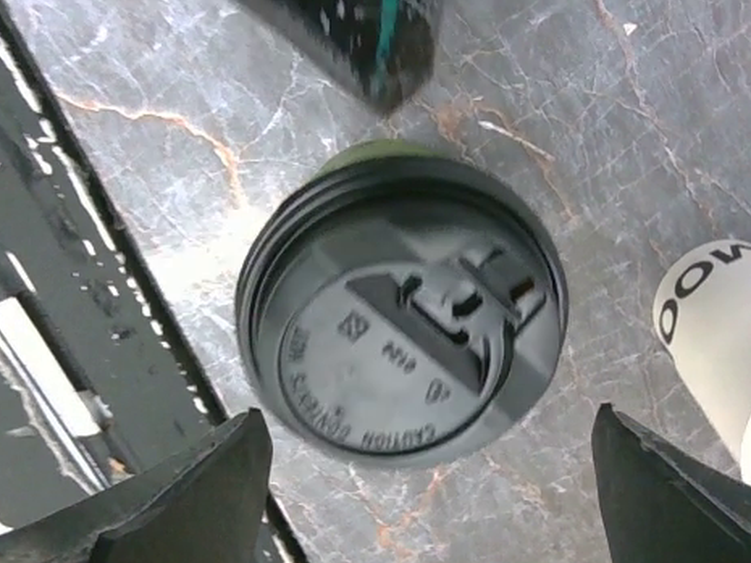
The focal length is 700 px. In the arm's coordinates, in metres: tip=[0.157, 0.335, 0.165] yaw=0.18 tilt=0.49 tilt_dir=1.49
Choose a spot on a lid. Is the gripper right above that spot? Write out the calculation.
Lid: at (402, 329)
Spot straight below the gripper: (413, 359)
Gap right in the picture: about -0.003 m
Gap up in the picture: about 0.009 m
Picture right, in the arm's axes = (cos(yaw), sin(yaw)) = (cos(0.18), sin(0.18)) = (0.984, 0.179)
Picture up, in the arm's axes = (-sin(yaw), cos(yaw)) = (-0.179, 0.984)
Move = gap right * picture right + gap up * picture up = -0.003 * (0.984, 0.179) + 0.009 * (-0.179, 0.984) = (-0.005, 0.008) m
Goal = tip + move = (0.157, 0.335) + (-0.005, 0.008) = (0.152, 0.343) m
Distance to move = sqrt((-0.005)^2 + 0.008^2) = 0.009 m
Lined up (within 0.02 m)? 0.009 < 0.02, so yes
